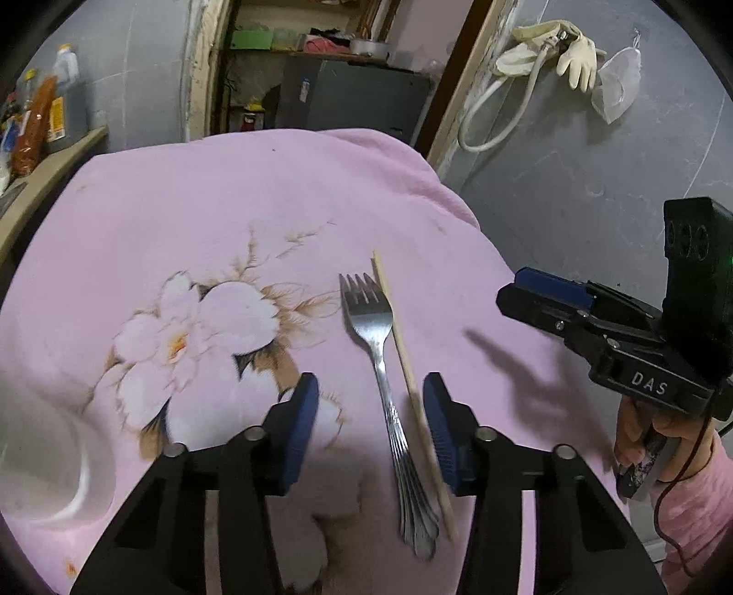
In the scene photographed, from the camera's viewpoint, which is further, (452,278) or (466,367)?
(452,278)

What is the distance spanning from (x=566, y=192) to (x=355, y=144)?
598mm

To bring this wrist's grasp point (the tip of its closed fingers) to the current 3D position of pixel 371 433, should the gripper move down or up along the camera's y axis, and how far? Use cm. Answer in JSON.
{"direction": "down", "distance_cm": 2.6}

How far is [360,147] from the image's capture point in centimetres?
30.6

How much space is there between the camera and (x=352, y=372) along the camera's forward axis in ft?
0.483

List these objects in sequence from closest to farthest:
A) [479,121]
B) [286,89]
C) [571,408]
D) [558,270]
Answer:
[571,408] → [558,270] → [479,121] → [286,89]

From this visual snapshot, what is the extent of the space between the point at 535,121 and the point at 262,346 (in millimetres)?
883

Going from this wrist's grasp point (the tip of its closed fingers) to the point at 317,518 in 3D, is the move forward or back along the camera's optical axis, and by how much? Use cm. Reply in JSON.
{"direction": "back", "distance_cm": 3.7}

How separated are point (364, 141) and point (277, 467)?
363 millimetres

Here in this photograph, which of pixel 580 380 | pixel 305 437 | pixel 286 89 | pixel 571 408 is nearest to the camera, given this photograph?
pixel 305 437

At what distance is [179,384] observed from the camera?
0.111m

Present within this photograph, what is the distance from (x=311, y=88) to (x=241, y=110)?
0.832m

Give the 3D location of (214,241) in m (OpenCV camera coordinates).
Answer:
(-0.109, -0.047, 0.174)

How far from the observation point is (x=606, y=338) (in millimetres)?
99

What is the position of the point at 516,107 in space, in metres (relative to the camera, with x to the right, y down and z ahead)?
(0.439, -0.595, 0.582)

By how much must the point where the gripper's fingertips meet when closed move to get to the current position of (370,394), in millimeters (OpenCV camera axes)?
(2, 10, 11)

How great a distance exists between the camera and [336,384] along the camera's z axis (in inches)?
5.52

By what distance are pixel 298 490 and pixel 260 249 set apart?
0.499 feet

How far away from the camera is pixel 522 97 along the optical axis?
0.546 metres

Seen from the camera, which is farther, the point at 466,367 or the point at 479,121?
the point at 479,121

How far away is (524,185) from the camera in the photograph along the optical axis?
672 millimetres

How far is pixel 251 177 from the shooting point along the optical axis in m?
0.232

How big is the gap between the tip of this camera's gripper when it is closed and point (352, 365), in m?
0.022

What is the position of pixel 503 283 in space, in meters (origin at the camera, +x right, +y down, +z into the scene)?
(0.121, -0.022, 0.231)

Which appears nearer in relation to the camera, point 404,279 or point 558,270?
point 404,279

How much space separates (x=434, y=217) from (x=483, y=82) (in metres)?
0.694

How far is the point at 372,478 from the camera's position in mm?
113
